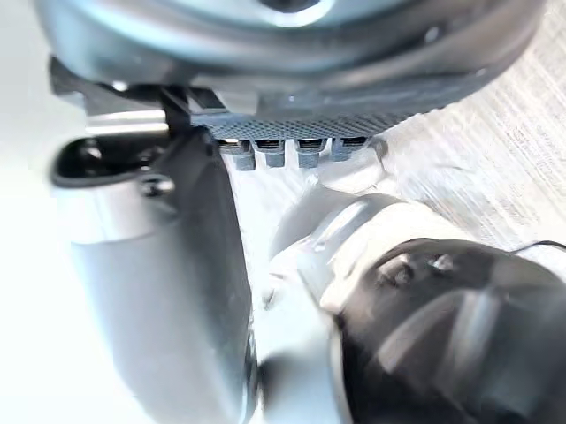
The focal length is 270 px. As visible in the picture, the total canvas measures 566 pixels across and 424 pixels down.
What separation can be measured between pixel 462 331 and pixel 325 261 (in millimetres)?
65

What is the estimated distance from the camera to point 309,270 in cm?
13.5

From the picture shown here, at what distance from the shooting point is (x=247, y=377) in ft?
0.24

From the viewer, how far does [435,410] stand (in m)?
0.07

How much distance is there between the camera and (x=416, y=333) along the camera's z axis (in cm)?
8.0

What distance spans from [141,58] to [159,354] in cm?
5.7

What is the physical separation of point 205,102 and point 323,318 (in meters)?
0.08

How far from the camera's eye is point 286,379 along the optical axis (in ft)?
0.29

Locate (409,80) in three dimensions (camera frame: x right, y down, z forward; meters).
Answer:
(0.025, -0.027, 0.054)

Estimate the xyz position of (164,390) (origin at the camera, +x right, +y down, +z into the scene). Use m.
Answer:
(-0.028, 0.040, 0.061)

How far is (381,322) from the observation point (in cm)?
8.6

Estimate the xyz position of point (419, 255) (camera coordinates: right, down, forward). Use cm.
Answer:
(5.0, 1.5, 10.0)

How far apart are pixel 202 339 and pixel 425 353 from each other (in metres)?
0.06

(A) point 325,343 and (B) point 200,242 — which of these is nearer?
(B) point 200,242

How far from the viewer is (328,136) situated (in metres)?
0.10

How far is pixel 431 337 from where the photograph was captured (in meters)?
0.08

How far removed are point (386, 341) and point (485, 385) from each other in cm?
2.5

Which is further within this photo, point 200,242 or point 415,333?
point 415,333

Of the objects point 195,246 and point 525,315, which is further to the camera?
point 525,315

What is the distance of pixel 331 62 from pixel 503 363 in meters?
0.09

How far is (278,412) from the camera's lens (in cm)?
8.3
